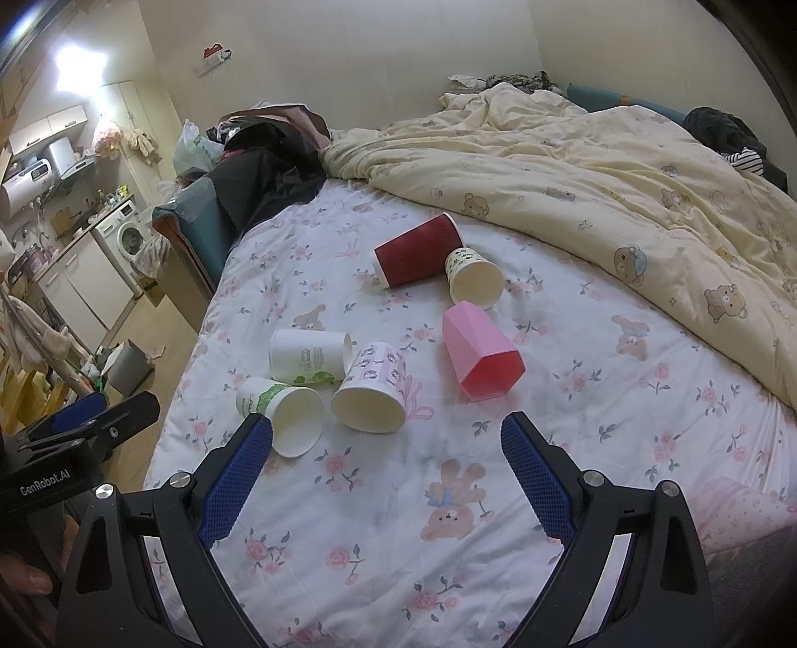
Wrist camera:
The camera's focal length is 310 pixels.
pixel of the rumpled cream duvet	<623, 175>
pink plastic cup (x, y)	<481, 352>
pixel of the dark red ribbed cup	<419, 249>
